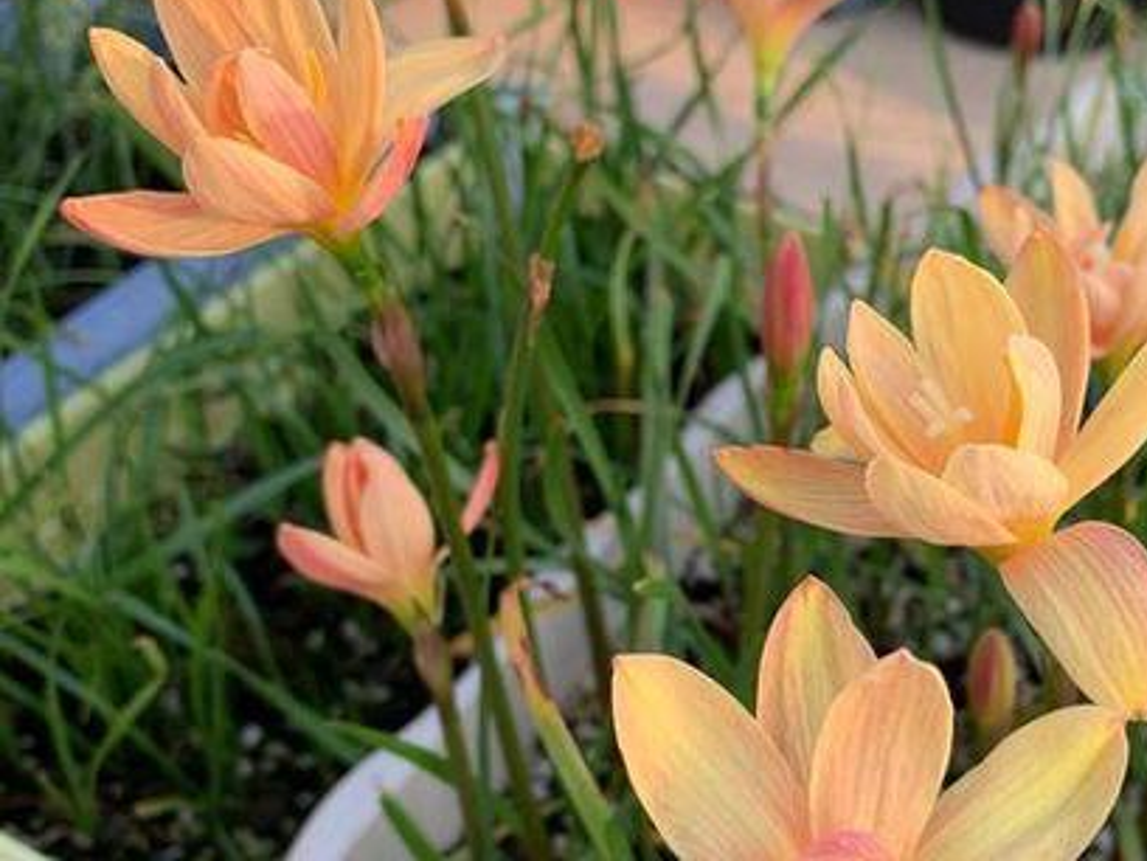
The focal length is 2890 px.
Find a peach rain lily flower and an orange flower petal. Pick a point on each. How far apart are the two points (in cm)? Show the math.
Peach rain lily flower: at (999, 454), depth ≈ 43.3 cm
Orange flower petal: at (161, 226), depth ≈ 45.9 cm
Difference across the image ≈ 13.5 cm
Depth difference = 45.9 − 43.3 = 2.6 cm
Straight-line distance = √(difference across the image² + depth difference²) = √(13.5² + 2.6²) = 13.7 cm
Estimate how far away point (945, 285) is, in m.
0.45
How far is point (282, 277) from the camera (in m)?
0.68
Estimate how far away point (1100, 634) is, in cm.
43.2
